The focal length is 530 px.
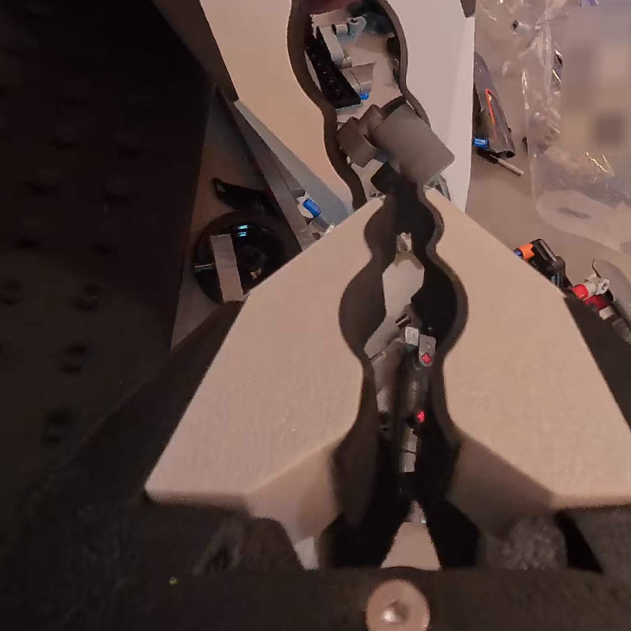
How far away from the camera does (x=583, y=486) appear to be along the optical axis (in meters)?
0.063

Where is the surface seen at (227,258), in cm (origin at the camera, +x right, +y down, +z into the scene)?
(-3.3, -2.4, 21.7)

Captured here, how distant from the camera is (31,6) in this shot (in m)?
0.239

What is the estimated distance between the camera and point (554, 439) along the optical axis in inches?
2.69

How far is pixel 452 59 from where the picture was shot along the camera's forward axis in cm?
14.0

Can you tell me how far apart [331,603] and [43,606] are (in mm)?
30

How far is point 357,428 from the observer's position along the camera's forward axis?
0.244ft

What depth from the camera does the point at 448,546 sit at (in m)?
0.219

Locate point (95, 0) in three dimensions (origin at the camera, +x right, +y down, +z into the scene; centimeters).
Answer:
(-9.9, -14.8, 24.8)

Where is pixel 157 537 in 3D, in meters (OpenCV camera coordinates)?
(-0.016, 0.024, 0.066)

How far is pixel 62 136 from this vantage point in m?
0.221

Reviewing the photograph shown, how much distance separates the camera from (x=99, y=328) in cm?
20.0

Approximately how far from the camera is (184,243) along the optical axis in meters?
0.225
